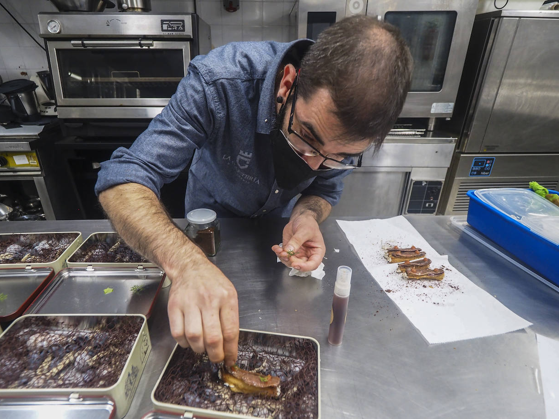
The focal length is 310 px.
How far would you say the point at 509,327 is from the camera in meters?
0.93

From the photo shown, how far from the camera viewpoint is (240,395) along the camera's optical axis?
2.29 ft

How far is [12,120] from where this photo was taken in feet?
7.87

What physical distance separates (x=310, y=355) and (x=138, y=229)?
22.1 inches

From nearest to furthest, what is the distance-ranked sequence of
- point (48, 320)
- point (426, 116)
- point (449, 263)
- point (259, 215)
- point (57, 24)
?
point (48, 320), point (449, 263), point (259, 215), point (57, 24), point (426, 116)

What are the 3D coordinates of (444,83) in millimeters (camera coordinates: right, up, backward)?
(1185, 912, -2306)

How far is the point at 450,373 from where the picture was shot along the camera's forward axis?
2.58ft

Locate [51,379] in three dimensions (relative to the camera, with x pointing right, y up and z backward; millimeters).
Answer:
(-502, -375, -663)

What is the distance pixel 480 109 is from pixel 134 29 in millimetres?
2464

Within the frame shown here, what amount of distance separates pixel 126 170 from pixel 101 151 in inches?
66.9

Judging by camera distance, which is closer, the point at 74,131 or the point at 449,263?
the point at 449,263

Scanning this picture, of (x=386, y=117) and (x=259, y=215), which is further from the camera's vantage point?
(x=259, y=215)

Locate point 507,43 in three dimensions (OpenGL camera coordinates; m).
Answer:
(1.54, 1.13, -2.19)

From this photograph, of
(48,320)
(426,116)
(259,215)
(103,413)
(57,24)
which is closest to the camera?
(103,413)

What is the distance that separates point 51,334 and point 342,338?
75 cm

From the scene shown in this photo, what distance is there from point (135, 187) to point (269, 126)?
1.64 ft

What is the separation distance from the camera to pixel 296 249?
106 centimetres

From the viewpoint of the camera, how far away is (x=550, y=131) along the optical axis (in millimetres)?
2441

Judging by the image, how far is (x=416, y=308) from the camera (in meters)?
1.00

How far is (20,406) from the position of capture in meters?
0.60

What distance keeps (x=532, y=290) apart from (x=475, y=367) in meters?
0.49

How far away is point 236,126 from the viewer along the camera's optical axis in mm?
1196

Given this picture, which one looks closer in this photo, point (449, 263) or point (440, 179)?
point (449, 263)
